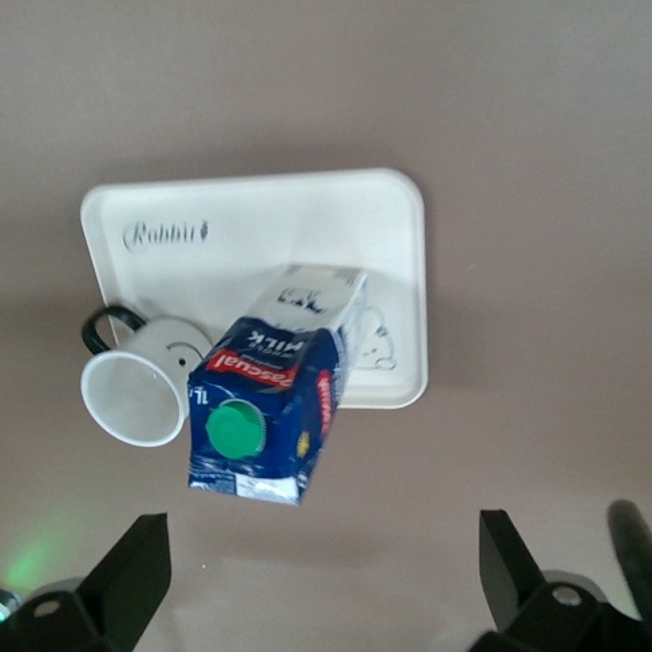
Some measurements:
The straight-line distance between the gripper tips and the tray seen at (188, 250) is 37.6 centimetres.
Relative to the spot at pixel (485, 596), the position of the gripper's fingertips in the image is higher.
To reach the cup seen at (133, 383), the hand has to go left.
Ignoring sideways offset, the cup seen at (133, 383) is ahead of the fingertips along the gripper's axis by 32.5 centimetres.
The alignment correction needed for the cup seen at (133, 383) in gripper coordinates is 19.6 centimetres left and 3.0 centimetres down.
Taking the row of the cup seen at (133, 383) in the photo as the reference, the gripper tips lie below it.
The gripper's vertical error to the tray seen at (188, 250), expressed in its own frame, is 9.3 centimetres up.
